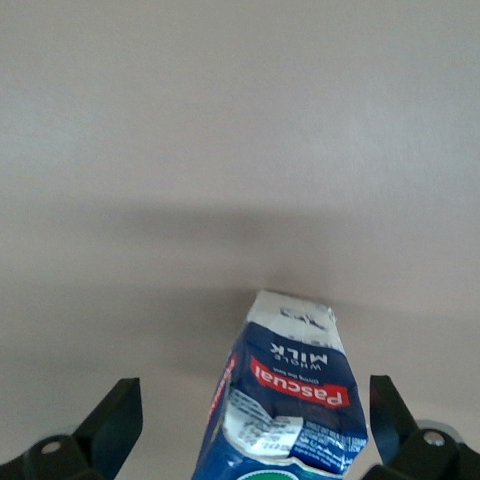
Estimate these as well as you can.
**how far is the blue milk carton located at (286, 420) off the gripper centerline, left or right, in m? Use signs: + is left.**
-0.013

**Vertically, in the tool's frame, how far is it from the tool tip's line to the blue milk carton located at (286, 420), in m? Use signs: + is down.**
0.015

